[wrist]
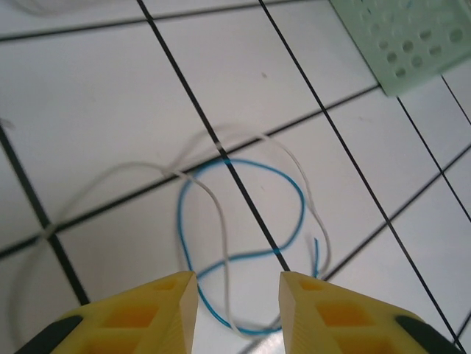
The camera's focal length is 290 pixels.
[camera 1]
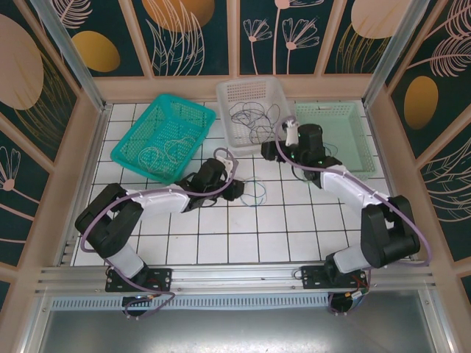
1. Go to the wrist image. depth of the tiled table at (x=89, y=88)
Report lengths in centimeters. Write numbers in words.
sixteen centimetres
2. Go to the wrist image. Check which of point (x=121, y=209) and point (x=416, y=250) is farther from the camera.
point (x=416, y=250)
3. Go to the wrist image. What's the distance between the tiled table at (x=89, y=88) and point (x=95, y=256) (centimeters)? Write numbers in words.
nine centimetres
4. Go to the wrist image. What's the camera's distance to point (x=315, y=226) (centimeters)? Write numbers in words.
nineteen centimetres
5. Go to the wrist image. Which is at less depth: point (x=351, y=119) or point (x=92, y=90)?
point (x=92, y=90)
